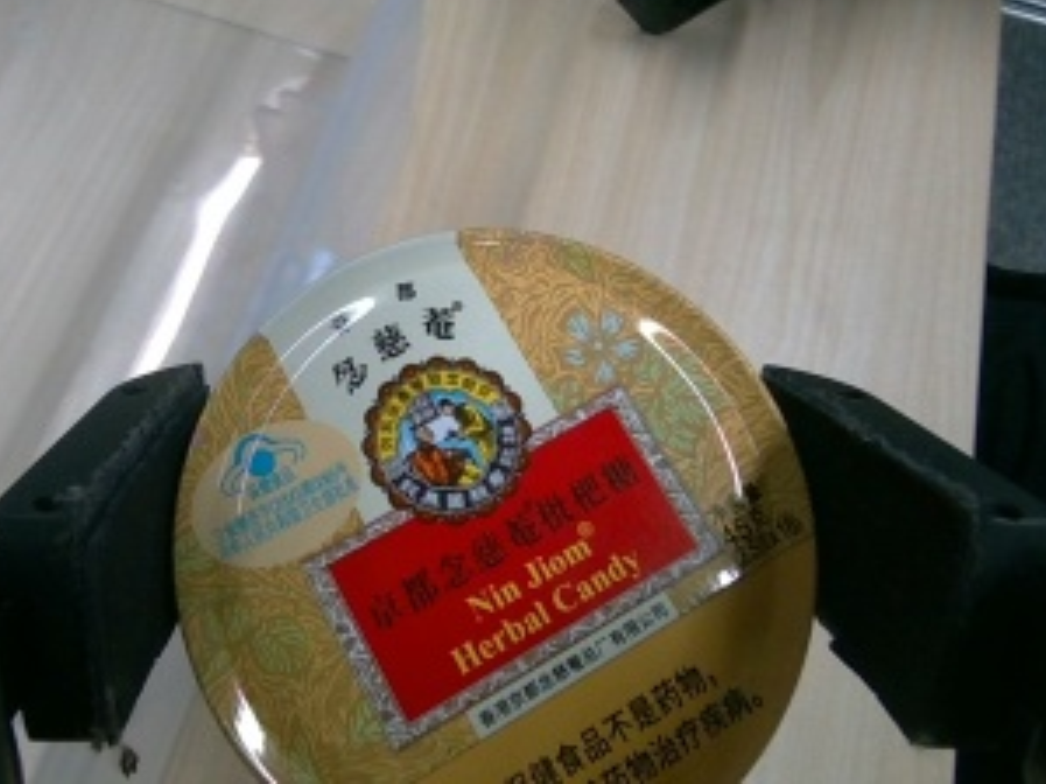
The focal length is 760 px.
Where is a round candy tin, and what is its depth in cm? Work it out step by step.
Pixel: (498, 530)
Endpoints: (180, 507), (806, 507)
Apparent size = 806 − 180 = 626 px
Physical size ≈ 6.6 cm
Distance from the camera = focal length × physical size ÷ apparent size = 760 × 6.6 ÷ 626 = 8.0 cm
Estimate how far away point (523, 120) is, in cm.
27.8
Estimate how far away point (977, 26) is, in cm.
30.0
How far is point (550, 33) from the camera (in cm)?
29.2
